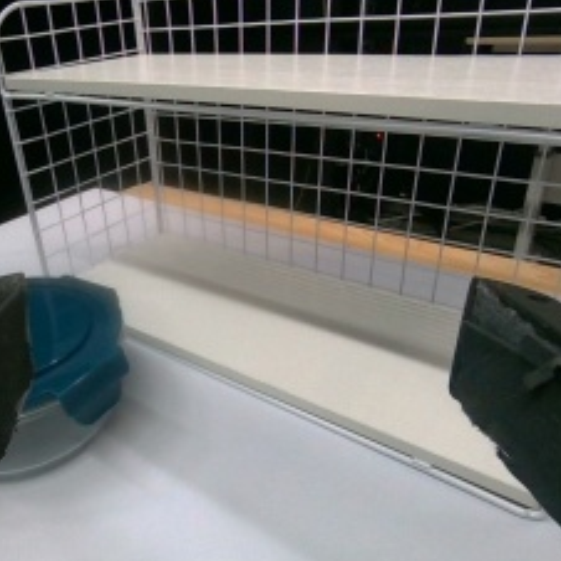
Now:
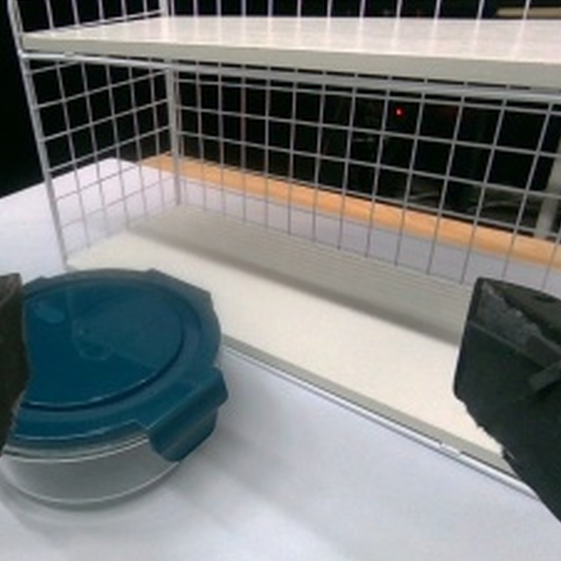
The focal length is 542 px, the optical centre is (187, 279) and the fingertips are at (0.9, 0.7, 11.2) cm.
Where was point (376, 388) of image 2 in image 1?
[348, 406]
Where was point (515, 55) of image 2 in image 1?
[465, 93]
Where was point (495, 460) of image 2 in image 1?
[465, 471]
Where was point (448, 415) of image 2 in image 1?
[420, 431]
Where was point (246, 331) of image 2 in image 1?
[224, 354]
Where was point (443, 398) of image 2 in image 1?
[416, 415]
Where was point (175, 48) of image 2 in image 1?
[149, 88]
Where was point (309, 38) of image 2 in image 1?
[274, 77]
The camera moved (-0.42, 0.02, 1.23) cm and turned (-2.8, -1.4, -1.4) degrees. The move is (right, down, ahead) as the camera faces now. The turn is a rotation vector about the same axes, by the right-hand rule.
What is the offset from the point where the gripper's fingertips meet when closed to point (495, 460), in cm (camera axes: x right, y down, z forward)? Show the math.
In image 1: (465, 471)
Lens distortion: small
Without the rotation = (465, 471) rotated by (2.8, 1.4, 1.4) degrees = (473, 451)
Shift in x = 473 - 495 = -22 px
Pixels from centre = 473 - 187 = 286 px
Depth = (focal length × move right - pixels from centre × move ahead) / shift = (542 × (-0.42) - 286 × 1.23) / (-22) = (-227.64 - 351.78) / (-22) = -579.42 / (-22) = 26.3 cm
Right of the camera = (x - centre x) × depth / focal length = (495 - 187) × 26.3 / 542 = 14.9 cm
Down from the camera = (y - centre y) × depth / focal length = (460 - 279) × 26.3 / 542 = 8.8 cm
Offset = (right, down, depth) - fingertips = (14.9, 8.8, 26.3) - (0.9, 0.7, 11.2) = (14.0, 8.1, 15.1) cm
If I closed now, would that point be between the fingertips? no
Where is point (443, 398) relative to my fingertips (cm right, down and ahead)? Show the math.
In image 1: (416, 415)
Lens distortion: small
Without the rotation = (416, 415) rotated by (2.8, 1.4, 1.4) degrees = (426, 394)
Shift in x = 426 - 443 = -17 px
Pixels from centre = 426 - 187 = 239 px
Depth = (focal length × move right - pixels from centre × move ahead) / shift = (542 × (-0.42) - 239 × 1.23) / (-17) = (-227.64 - 293.97) / (-17) = -521.61 / (-17) = 30.7 cm
Right of the camera = (x - centre x) × depth / focal length = (443 - 187) × 30.7 / 542 = 14.5 cm
Down from the camera = (y - centre y) × depth / focal length = (398 - 279) × 30.7 / 542 = 6.7 cm
Offset = (right, down, depth) - fingertips = (14.5, 6.7, 30.7) - (0.9, 0.7, 11.2) = (13.6, 6.0, 19.5) cm
If I closed now, would that point be between the fingertips? no
